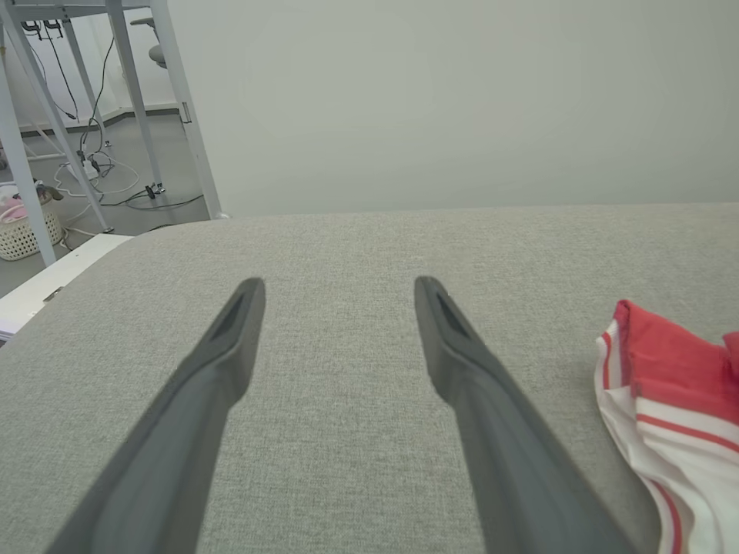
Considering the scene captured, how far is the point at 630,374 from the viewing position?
8.02 inches

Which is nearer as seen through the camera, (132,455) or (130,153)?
(132,455)

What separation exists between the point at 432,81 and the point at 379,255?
367mm

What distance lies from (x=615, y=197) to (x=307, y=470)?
2.288 ft

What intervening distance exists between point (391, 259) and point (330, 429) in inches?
6.89

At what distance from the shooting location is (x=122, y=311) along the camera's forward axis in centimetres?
31.3

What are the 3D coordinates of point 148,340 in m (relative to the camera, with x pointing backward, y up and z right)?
(-0.280, -0.050, -0.174)

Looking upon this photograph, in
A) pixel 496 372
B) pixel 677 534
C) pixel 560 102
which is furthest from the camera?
pixel 560 102

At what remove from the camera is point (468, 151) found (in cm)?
64.0

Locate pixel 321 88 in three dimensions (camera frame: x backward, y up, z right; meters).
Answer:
(-0.587, 0.304, -0.076)

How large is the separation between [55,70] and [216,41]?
2.37m

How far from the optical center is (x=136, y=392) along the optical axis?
0.24 m

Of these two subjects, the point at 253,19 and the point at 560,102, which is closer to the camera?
the point at 253,19

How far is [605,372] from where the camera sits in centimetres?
21.9

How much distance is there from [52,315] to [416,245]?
359 millimetres

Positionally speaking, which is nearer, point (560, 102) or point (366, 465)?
point (366, 465)

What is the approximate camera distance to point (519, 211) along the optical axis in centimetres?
44.1

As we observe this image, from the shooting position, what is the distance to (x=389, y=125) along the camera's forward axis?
619 mm

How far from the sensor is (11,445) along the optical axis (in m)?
0.21

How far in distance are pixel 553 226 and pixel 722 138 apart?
1.463 ft

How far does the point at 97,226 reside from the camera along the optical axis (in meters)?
1.28

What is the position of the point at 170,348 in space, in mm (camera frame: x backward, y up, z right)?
(-270, -55, -150)

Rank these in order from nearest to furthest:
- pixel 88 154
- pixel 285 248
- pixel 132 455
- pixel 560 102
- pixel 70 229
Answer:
pixel 132 455
pixel 285 248
pixel 560 102
pixel 70 229
pixel 88 154
